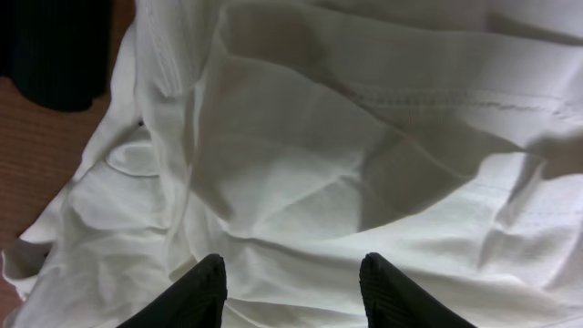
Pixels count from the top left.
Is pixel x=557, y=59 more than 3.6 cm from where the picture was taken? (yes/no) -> yes
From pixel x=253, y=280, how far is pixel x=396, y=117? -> It's about 8.8 cm.
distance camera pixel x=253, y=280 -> That's 12.6 cm.
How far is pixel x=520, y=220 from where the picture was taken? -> It's about 10.4 cm away.
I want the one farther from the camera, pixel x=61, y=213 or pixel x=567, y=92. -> Pixel x=61, y=213, I'd say.
